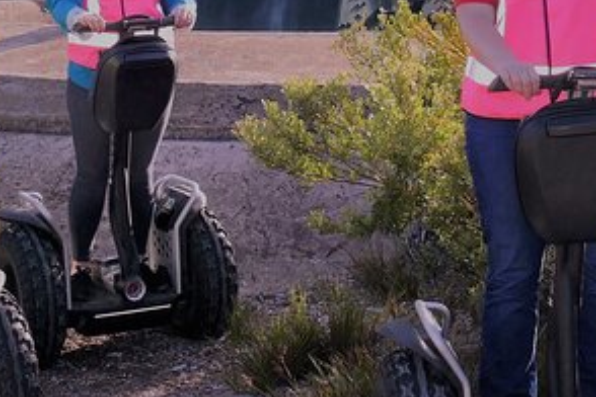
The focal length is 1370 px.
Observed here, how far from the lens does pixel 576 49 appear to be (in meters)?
3.31

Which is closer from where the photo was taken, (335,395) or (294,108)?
(335,395)

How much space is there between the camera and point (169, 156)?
663cm

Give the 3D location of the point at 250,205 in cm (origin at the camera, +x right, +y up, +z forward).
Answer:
(-22, -3, 635)

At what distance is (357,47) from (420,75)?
371 mm

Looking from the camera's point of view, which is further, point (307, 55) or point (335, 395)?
point (307, 55)

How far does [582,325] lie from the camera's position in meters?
3.41

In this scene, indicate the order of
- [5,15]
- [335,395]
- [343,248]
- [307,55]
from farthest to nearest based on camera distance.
[5,15], [307,55], [343,248], [335,395]

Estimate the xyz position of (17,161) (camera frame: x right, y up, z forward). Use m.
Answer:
(-1.38, 0.18, 6.73)

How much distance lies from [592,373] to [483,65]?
81 centimetres

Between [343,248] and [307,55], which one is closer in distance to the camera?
[343,248]

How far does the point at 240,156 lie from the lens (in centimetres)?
657

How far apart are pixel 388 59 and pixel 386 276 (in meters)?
0.91

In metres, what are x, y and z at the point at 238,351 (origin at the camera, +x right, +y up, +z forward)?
(-0.21, -0.53, 4.76)

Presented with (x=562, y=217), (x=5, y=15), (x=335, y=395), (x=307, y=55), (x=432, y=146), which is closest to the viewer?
(x=562, y=217)

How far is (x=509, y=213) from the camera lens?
131 inches

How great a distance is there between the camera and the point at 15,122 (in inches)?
273

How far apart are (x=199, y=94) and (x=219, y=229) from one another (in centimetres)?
171

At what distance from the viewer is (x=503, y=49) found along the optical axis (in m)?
3.17

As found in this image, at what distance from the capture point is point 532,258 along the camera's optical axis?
3354 mm

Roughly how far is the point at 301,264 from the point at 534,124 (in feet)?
10.3

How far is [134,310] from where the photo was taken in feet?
16.5

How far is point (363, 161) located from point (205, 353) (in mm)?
932
